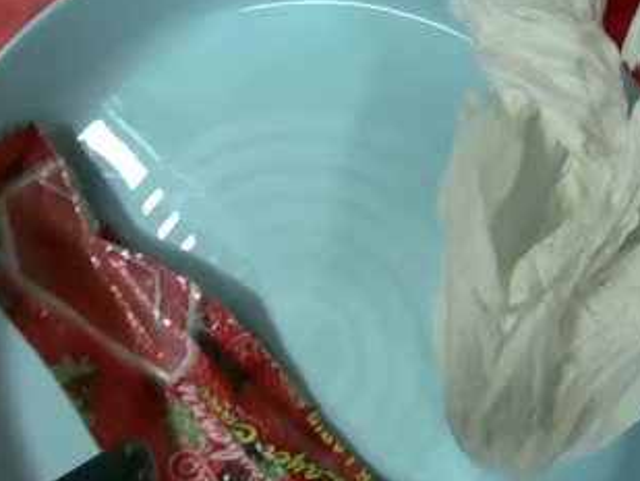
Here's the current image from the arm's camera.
Operator: From the camera, how far is pixel 259,309?
a. 16 centimeters
b. 9 centimeters
c. 29 centimeters
Robot: a.
Operator: Estimate how far pixel 268,96 lies from pixel 259,309 in the physical scene.
a. 3 centimeters
b. 5 centimeters
Robot: b.
Operator: Pixel 636,171 vs pixel 181,69: is the first one nearer the camera?
a. No
b. Yes
Robot: b.
Operator: Work out how far pixel 123,32 is from the camera's viewpoint.
a. 26 centimeters
b. 15 centimeters
c. 44 centimeters
Robot: b.
Operator: Between pixel 423,90 and pixel 502,100, which is nearer the lens?
a. pixel 423,90
b. pixel 502,100
Robot: b.
Operator: distance pixel 636,171 and pixel 181,69
a. 10 centimeters
b. 5 centimeters
c. 43 centimeters
d. 21 centimeters
Robot: a.
Operator: At what distance from the camera does pixel 268,96 appear?
a. 8 centimeters
b. 15 centimeters
c. 28 centimeters
Robot: b.
Operator: Can you estimate how far pixel 423,90 is from pixel 123,32?
a. 7 centimeters
b. 11 centimeters
c. 18 centimeters
d. 4 centimeters
Robot: a.
